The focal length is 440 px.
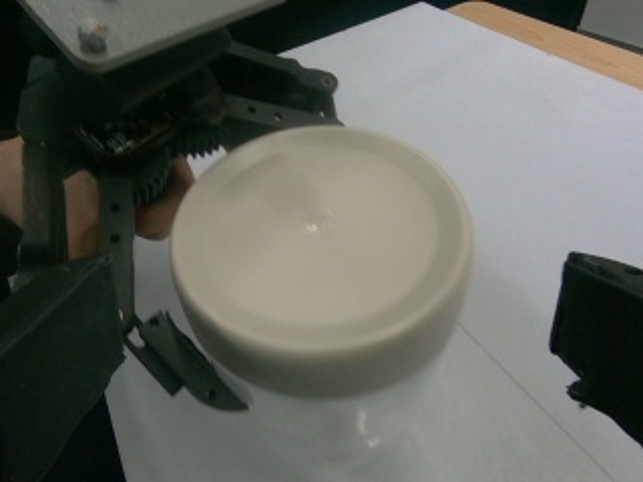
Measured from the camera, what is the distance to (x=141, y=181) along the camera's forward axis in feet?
0.455

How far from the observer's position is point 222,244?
0.368ft

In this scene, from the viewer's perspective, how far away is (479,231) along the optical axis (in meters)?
0.313

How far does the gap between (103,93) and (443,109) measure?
365 mm

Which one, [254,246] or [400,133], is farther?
[400,133]

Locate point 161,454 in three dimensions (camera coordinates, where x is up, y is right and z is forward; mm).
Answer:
(-113, -84, 225)

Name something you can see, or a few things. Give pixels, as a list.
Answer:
- jar (342, 422)

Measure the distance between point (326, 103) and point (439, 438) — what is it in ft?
0.566

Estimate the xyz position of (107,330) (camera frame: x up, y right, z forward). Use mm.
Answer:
(-16, -39, 78)

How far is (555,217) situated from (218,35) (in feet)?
0.918

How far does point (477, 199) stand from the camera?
0.335 metres

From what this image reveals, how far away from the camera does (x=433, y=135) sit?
39.1 cm

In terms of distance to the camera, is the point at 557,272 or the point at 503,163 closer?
the point at 557,272

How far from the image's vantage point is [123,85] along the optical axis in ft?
0.345

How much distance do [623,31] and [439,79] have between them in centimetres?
153.4

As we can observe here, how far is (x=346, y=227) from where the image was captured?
0.114 metres

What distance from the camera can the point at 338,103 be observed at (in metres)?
0.435

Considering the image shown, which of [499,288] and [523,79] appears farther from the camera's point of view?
[523,79]
